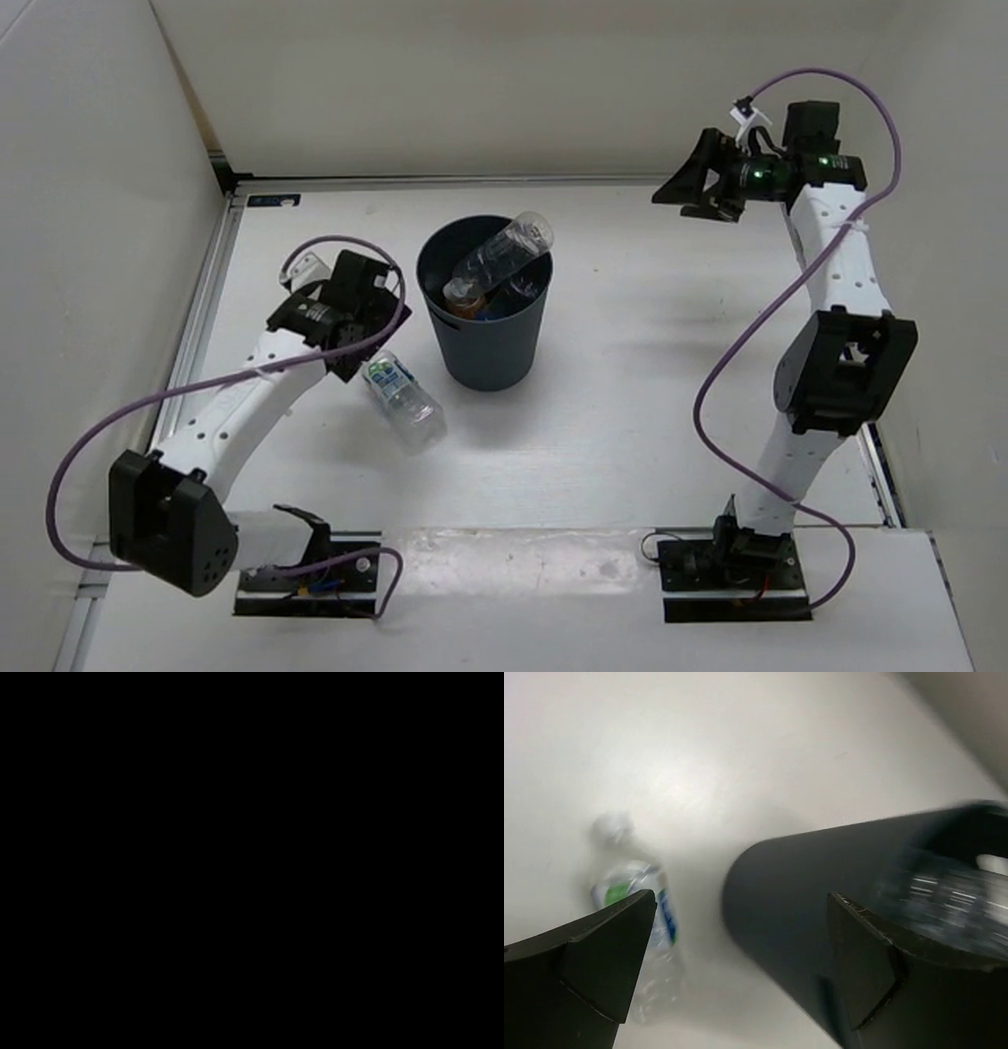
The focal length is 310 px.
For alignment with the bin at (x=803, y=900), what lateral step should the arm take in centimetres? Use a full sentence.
With respect to the gripper tips, the lateral displacement of the bin at (x=803, y=900) is 4.3 cm to the right.
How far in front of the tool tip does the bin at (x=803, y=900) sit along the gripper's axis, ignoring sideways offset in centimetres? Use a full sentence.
Only counting the approach direction, the bin at (x=803, y=900) is forward of the fingertip plane by 3.8 cm.
